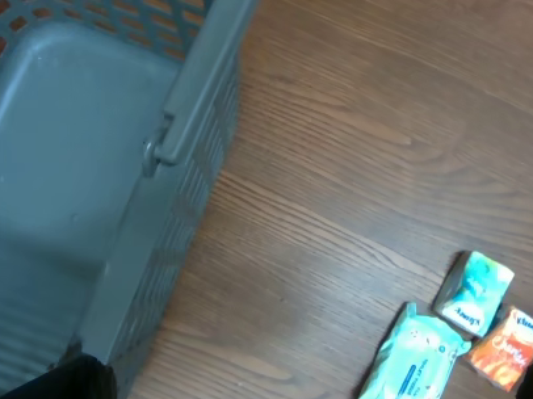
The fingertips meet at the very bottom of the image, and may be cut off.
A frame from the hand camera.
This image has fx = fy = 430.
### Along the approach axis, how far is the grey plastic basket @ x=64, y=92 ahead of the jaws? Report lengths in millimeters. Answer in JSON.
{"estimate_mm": 371}

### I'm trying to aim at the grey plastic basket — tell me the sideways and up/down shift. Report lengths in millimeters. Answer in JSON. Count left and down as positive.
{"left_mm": 250, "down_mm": -12}

